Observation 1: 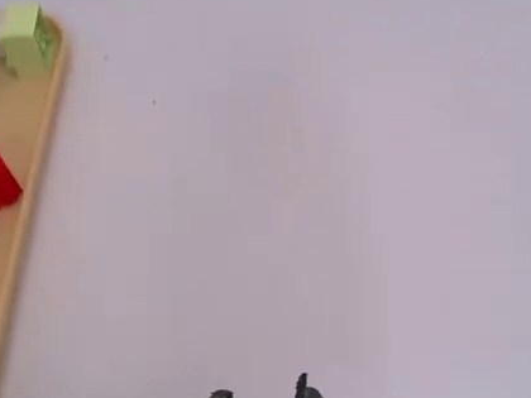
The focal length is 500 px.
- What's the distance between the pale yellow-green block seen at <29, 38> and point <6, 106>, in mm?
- About 42 mm, straight-line.
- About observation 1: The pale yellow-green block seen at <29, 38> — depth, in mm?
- Looks like 295 mm.
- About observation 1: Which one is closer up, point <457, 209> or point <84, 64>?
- Point <457, 209> is closest.
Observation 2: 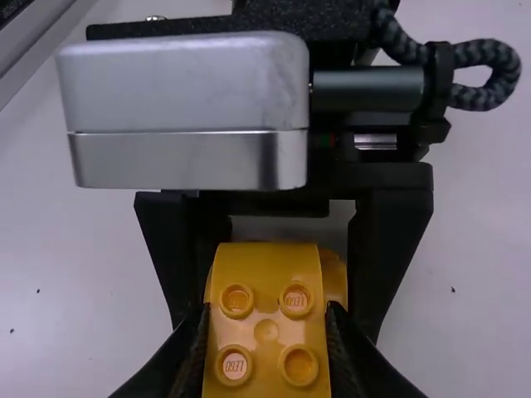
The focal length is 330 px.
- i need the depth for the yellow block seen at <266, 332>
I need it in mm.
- It's roughly 87 mm from the lens.
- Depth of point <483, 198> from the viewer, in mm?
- Somewhere near 174 mm.
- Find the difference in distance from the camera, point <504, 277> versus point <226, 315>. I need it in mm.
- That's about 60 mm.
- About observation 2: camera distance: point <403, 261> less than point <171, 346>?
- nope
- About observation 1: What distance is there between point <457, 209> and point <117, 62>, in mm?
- My estimate is 227 mm.
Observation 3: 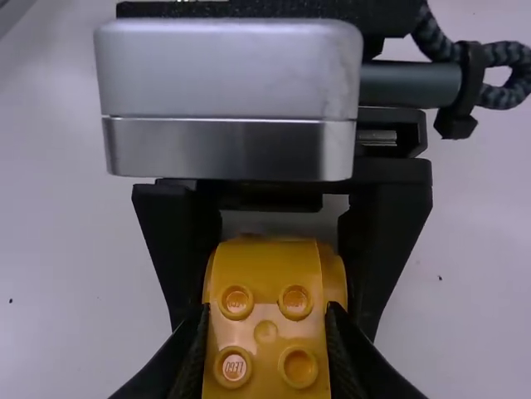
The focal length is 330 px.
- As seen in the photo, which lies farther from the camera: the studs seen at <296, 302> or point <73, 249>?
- Point <73, 249>, by depth.
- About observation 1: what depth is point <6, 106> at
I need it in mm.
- Approximately 297 mm.
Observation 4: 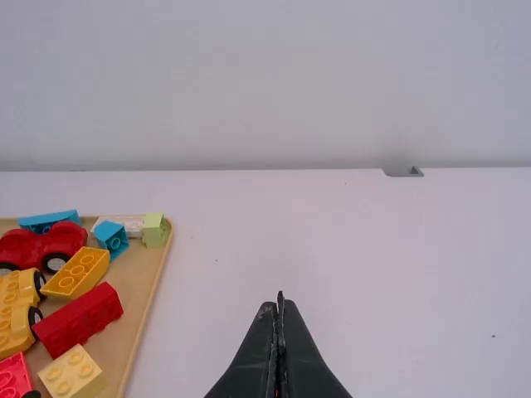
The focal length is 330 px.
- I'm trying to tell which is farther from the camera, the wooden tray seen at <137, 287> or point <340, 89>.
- It's point <340, 89>.
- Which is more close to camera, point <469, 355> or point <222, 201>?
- point <469, 355>
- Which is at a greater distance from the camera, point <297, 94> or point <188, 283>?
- The farther one is point <297, 94>.
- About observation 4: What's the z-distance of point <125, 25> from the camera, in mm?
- Approximately 468 mm.
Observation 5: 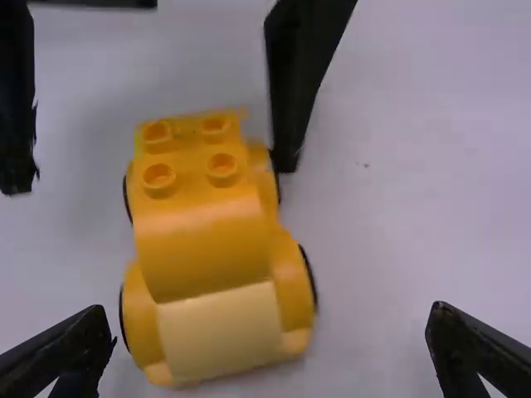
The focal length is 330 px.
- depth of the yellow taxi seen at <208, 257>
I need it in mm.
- The yellow taxi seen at <208, 257> sits about 82 mm away.
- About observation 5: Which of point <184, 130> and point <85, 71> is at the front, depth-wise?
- Closer: point <184, 130>
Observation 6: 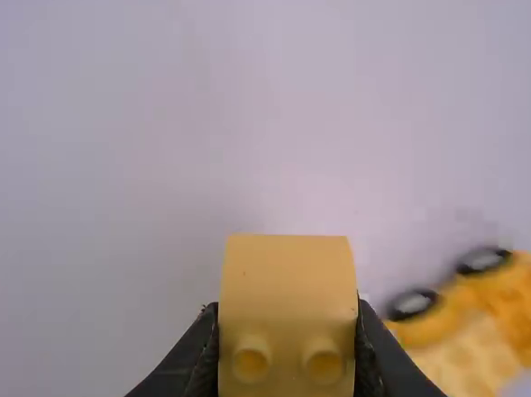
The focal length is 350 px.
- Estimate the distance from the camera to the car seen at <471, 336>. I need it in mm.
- It's about 165 mm away.
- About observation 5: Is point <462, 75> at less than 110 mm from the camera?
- nope
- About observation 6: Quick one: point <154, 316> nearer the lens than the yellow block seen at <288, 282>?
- nope
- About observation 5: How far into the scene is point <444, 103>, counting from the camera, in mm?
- Close to 192 mm.
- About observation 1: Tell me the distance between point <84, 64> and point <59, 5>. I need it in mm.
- It's about 67 mm.
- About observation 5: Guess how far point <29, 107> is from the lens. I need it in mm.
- Roughly 115 mm from the viewpoint.
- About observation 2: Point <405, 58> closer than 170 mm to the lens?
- yep
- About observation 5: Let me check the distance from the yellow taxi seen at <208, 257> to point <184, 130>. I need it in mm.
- Approximately 44 mm.
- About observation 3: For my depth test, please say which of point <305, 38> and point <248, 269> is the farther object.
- Point <248, 269>.
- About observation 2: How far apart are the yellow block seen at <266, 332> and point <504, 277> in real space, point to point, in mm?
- 127 mm
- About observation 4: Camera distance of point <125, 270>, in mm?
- The depth is 357 mm.
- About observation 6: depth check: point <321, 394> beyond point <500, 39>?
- nope
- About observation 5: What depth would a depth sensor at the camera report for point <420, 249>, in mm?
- About 136 mm from the camera.
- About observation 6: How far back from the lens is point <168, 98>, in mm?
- Looks like 199 mm.
